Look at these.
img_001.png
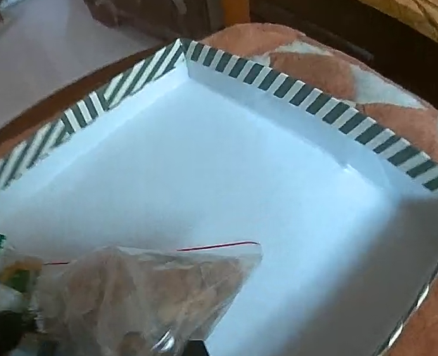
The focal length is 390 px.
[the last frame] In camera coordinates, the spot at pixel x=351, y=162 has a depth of 22.8 cm.
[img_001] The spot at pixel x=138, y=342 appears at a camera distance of 10.7 cm.
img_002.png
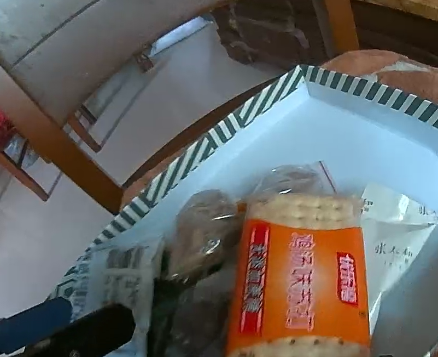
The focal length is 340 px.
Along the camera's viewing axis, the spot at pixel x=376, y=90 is 23.6 cm out.
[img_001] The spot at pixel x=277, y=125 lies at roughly 25.8 cm from the camera.
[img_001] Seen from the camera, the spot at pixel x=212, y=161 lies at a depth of 24.5 cm.
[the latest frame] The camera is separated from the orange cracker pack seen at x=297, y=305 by 12.4 cm.
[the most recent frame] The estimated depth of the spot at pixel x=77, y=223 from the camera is 127.9 cm.
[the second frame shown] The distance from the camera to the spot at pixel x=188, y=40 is 204.6 cm.
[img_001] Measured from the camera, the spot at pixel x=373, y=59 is 50.4 cm away.
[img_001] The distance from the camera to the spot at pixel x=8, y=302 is 14.9 cm.
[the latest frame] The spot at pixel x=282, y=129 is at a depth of 29.3 cm.
